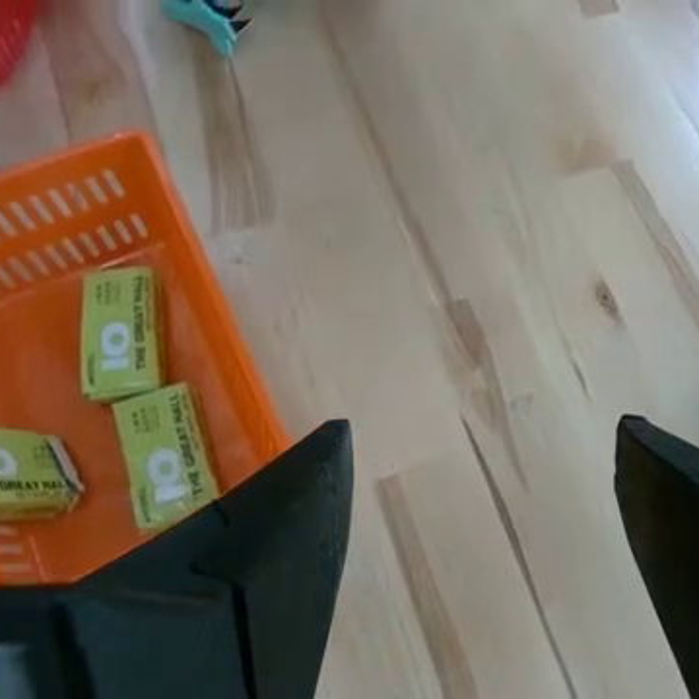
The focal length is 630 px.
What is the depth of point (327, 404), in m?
0.264
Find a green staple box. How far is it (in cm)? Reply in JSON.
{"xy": [119, 290], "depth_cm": 25.5}
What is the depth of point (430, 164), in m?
0.313
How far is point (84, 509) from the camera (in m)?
0.239
